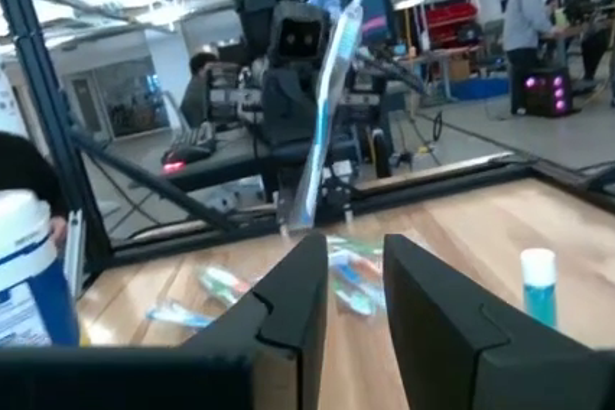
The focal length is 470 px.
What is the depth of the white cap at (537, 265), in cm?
34.3
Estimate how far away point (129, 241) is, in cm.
80.5
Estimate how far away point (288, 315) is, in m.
0.067
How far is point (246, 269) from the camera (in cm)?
65.3
